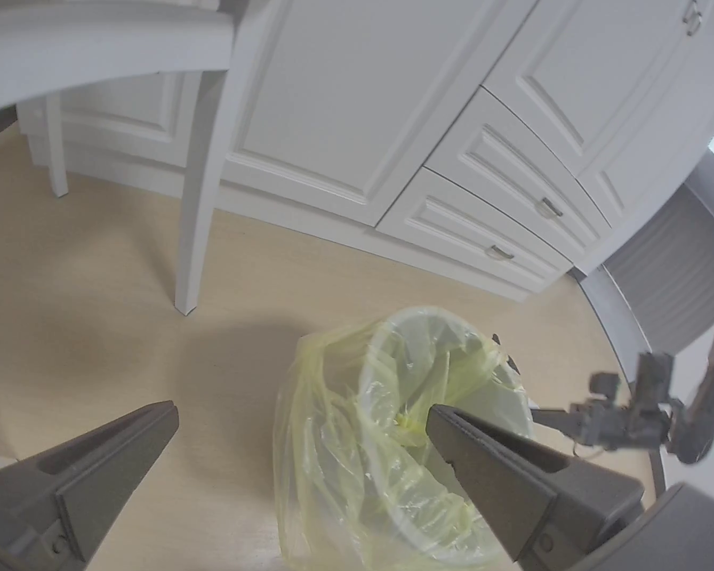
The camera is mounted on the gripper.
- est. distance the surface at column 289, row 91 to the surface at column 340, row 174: 18.1 cm
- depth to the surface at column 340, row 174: 50.4 cm
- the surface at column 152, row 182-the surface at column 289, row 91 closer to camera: The surface at column 289, row 91
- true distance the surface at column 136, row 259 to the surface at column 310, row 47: 43.2 cm
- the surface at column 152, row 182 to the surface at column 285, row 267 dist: 32.8 cm
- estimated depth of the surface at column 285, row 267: 53.4 cm
